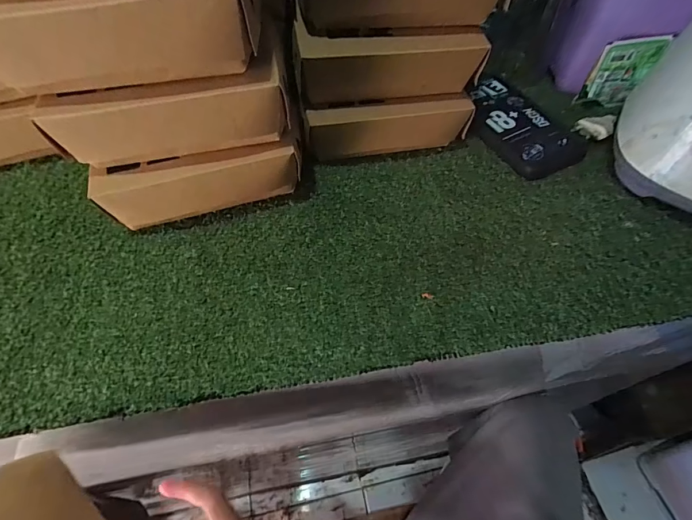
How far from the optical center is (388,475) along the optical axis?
3.636 feet

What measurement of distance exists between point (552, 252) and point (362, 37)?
222mm

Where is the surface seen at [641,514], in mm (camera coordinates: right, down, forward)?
(831, 716, 1098)

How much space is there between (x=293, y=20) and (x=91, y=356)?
0.907 feet

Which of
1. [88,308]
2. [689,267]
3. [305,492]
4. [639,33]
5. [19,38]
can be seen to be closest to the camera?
[19,38]

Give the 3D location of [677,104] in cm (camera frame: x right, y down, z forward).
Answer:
(25.2, -11.8, 29.7)

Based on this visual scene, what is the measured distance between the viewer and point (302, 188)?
0.339 m

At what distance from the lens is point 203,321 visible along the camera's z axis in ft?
0.876

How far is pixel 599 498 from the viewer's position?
111.9 cm

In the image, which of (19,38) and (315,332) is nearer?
(19,38)

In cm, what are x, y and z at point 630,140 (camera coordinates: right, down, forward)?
(24.2, -10.2, 33.3)

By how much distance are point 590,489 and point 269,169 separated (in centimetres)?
133.3

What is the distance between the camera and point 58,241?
0.299m

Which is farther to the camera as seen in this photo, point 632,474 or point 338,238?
point 632,474

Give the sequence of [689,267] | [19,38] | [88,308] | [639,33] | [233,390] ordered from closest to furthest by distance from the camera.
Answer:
[19,38], [233,390], [88,308], [689,267], [639,33]

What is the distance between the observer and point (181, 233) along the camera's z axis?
306mm

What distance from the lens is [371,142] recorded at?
1.118ft

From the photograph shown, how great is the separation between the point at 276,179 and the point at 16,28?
158 mm

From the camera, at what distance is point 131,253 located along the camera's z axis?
0.970 feet

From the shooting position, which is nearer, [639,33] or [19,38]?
[19,38]

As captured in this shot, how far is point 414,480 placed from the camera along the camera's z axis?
109.9 centimetres

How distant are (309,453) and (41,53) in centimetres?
113.3

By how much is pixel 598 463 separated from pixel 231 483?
1.076 meters
